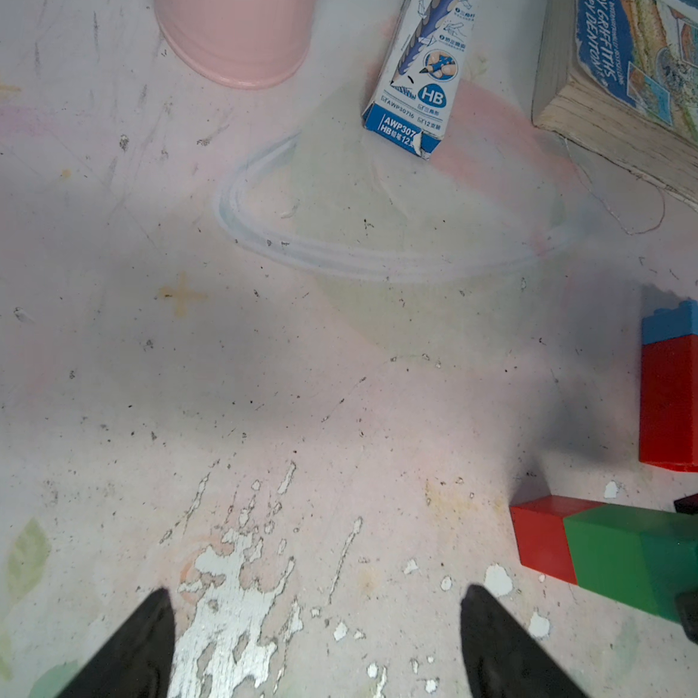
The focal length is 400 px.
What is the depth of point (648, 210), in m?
0.307
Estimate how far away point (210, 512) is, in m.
0.202
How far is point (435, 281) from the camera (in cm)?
25.3
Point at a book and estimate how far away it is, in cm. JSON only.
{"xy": [646, 89], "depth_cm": 27.7}
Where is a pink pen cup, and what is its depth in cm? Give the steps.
Pixel: (236, 27)
Edges: (164, 35), (310, 35)
Apparent size = 310 - 164 = 146 px
Actual size ≈ 8.3 cm
Depth = focal length * actual size / apparent size = 400 * 8.3 / 146 = 22.7 cm
